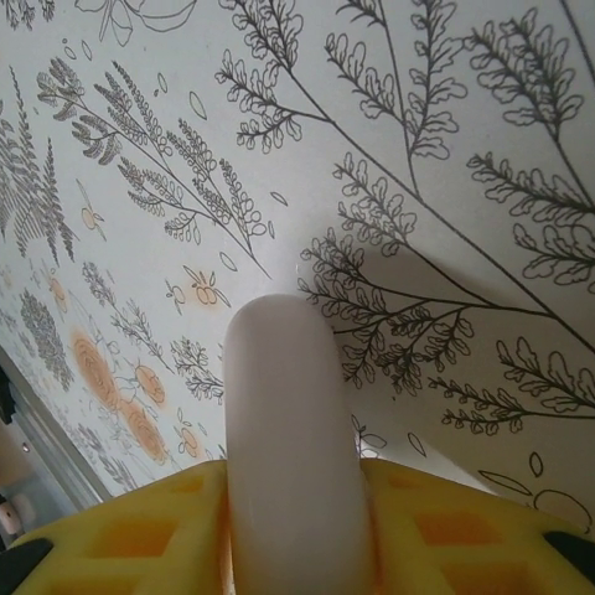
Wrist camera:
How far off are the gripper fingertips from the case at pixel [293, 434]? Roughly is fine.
~1 in
